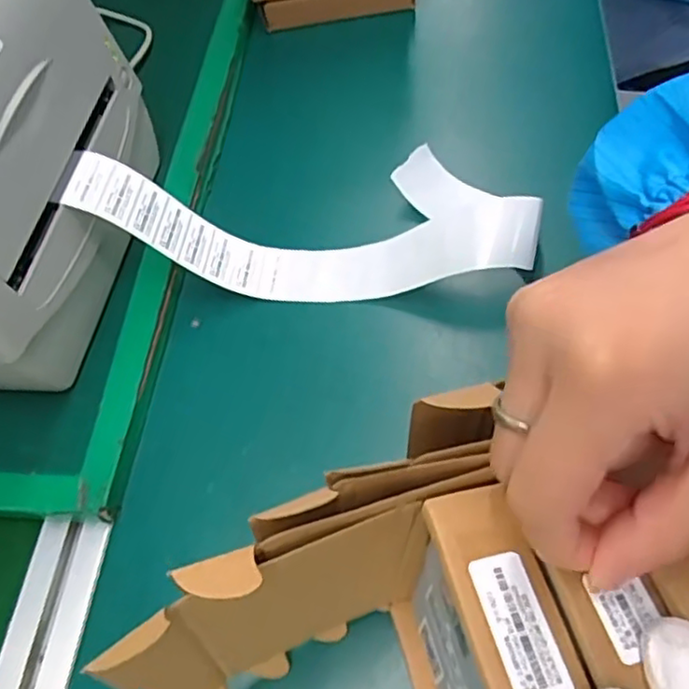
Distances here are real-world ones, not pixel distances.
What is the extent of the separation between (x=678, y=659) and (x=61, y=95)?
37.9 centimetres

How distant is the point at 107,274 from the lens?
0.396m

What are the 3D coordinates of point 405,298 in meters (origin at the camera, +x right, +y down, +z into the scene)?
(0.038, -0.029, 0.403)

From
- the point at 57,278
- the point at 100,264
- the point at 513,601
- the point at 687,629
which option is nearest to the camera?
the point at 687,629

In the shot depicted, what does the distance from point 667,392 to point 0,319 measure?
290 millimetres

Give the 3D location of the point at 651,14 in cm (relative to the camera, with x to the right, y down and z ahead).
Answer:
(35.7, -38.5, 76.1)

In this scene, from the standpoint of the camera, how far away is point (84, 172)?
370 mm

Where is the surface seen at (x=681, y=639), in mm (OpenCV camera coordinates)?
(84, 74, 163)

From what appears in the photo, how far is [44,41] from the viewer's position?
34.7 cm

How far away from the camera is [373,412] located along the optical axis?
1.368 feet

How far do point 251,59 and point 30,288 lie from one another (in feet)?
1.137

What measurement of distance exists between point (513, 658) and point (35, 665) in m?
0.267

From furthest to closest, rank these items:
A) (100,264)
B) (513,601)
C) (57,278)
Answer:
(100,264)
(57,278)
(513,601)

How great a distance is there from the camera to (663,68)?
0.819 m

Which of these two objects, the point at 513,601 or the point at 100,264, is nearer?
the point at 513,601

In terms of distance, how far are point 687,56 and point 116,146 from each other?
725 millimetres

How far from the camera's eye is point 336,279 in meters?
0.416

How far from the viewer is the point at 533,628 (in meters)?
0.182

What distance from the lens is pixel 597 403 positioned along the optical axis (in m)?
0.142

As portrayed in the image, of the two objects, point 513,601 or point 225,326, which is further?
point 225,326

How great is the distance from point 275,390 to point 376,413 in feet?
0.218

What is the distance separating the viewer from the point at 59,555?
0.355 meters

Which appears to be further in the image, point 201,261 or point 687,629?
point 201,261
